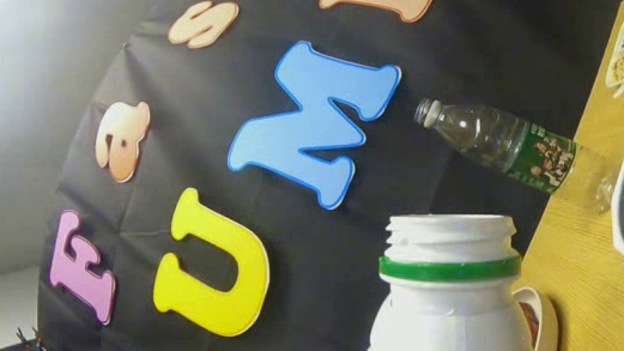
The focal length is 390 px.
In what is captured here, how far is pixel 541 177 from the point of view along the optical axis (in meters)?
0.323

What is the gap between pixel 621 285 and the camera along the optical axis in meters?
0.225

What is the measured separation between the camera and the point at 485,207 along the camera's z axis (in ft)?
2.131

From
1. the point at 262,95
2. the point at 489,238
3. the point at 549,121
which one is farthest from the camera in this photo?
the point at 262,95

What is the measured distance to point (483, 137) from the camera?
1.137 ft

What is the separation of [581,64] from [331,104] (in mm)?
508

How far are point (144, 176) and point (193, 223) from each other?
8.33 inches

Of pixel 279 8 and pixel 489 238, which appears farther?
pixel 279 8

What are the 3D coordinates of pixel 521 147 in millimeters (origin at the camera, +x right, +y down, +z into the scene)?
(192, -34, 329)

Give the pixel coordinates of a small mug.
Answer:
(540, 330)

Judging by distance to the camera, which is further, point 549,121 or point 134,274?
point 134,274

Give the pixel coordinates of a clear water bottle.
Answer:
[518, 144]

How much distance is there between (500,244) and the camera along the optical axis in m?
0.090

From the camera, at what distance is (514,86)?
0.661m

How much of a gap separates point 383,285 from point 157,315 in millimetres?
568

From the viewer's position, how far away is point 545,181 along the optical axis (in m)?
0.322

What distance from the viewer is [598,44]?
60.6cm

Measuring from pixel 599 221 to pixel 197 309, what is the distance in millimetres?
802

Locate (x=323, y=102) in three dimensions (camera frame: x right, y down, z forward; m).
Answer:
(0.017, -0.167, 0.787)
